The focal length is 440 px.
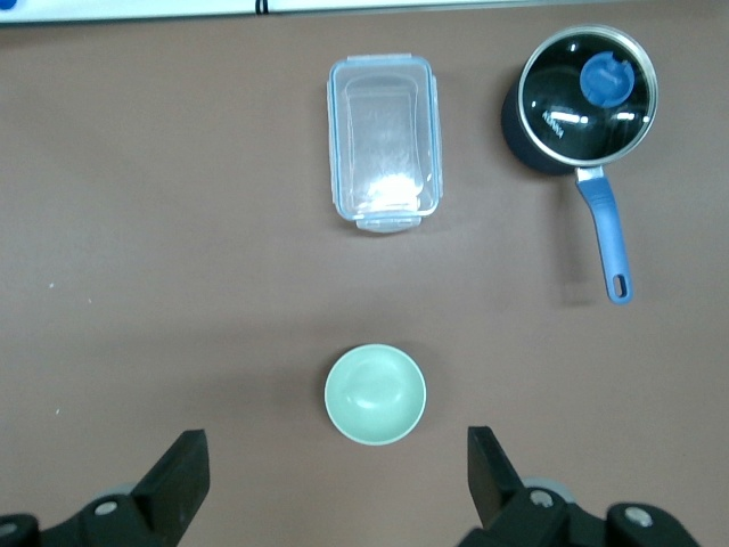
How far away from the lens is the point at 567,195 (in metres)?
0.63

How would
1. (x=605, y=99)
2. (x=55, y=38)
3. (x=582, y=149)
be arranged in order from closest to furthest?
(x=605, y=99)
(x=582, y=149)
(x=55, y=38)

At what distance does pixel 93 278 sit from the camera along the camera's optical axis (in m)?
0.63

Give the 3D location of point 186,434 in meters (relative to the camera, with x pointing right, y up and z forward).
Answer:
(-0.059, -0.052, 0.143)

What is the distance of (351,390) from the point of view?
0.63m

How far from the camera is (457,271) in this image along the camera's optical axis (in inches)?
24.92

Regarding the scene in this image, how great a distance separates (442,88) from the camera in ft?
2.05

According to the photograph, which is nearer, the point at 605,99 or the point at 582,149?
the point at 605,99

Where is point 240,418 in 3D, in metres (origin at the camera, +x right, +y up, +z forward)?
(-0.184, -0.209, 0.639)

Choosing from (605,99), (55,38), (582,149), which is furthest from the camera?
(55,38)

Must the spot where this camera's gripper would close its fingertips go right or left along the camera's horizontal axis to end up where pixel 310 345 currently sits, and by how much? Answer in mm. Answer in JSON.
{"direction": "left", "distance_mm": 71}

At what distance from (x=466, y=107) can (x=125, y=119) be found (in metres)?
0.49

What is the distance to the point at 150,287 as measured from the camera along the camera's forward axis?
0.63 m

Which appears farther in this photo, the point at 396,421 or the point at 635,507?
the point at 396,421

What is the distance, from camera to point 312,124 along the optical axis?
624mm

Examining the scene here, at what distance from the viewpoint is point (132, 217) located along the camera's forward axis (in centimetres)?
62.8

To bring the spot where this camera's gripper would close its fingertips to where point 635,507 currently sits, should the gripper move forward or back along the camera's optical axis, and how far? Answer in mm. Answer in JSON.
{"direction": "back", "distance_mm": 67}

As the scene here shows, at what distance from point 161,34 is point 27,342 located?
0.48 meters

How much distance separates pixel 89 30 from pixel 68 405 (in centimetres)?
53.9

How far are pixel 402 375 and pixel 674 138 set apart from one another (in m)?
0.52

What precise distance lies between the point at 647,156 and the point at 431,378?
445mm

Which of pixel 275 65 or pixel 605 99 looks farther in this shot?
pixel 275 65

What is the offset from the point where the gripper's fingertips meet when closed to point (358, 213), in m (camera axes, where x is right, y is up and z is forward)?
(-0.001, 0.139, 0.406)

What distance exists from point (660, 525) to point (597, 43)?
1.987 ft

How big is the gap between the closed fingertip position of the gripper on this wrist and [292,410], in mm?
504

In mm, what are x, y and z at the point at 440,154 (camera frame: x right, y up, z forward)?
(104, 172, 627)

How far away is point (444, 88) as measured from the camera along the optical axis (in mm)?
623
